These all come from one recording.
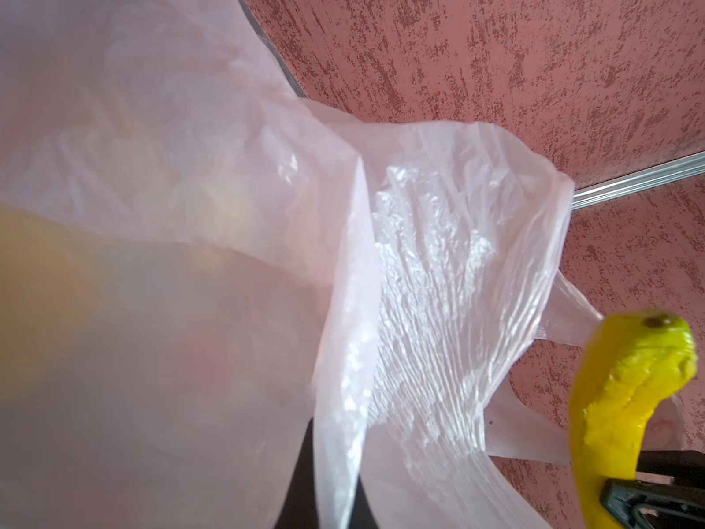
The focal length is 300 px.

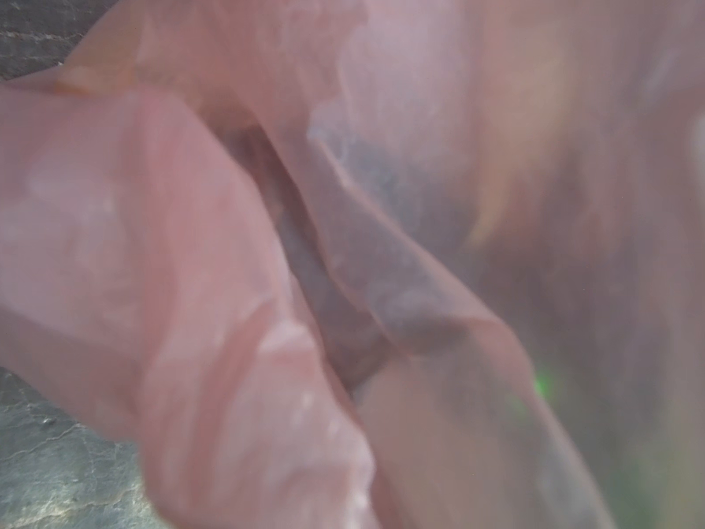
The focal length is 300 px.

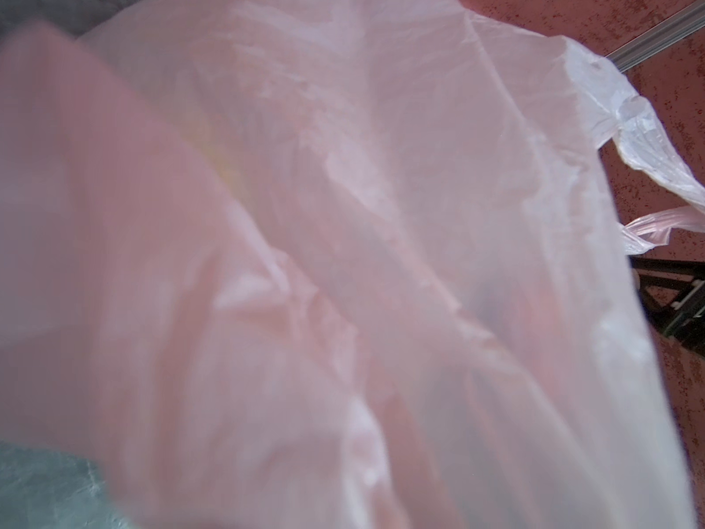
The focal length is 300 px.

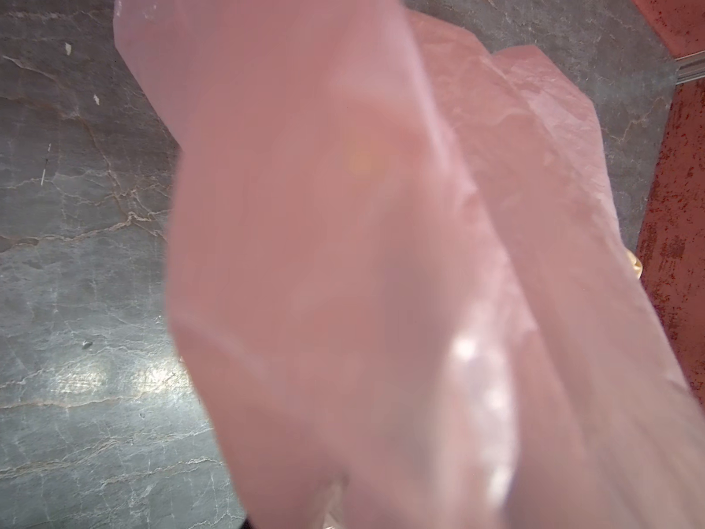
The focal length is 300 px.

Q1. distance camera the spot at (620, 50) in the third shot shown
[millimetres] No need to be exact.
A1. The depth is 652 millimeters.

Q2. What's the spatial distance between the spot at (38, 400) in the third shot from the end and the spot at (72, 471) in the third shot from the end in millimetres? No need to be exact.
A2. Best guess: 38 millimeters.

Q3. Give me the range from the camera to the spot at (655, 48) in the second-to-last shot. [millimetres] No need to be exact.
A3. It's 626 millimeters away.

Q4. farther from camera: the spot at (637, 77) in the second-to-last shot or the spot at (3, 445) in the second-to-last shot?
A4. The spot at (637, 77) in the second-to-last shot is the more distant one.

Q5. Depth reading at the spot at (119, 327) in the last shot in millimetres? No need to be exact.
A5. 202 millimeters, roughly.

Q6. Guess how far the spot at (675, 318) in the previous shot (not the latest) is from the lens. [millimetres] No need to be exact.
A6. Somewhere near 132 millimeters.

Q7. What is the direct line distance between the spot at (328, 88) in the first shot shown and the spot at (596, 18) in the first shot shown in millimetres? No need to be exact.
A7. Approximately 407 millimeters.

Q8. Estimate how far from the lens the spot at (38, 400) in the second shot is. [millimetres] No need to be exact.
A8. About 135 millimeters.

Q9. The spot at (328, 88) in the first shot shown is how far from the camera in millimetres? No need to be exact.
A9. Roughly 522 millimeters.

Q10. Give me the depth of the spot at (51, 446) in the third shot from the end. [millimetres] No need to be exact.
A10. 136 millimeters from the camera.

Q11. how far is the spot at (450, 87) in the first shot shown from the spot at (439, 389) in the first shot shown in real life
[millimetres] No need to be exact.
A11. Approximately 557 millimeters.

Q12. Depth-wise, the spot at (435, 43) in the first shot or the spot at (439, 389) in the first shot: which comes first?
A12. The nearer one is the spot at (439, 389) in the first shot.

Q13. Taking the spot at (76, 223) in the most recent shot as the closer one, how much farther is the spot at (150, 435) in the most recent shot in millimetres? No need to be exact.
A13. Depth difference is 39 millimeters.

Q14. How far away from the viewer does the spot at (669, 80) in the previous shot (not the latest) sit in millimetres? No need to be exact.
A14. I'd estimate 620 millimeters.

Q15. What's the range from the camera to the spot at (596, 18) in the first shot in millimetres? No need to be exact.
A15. Roughly 470 millimeters from the viewpoint.

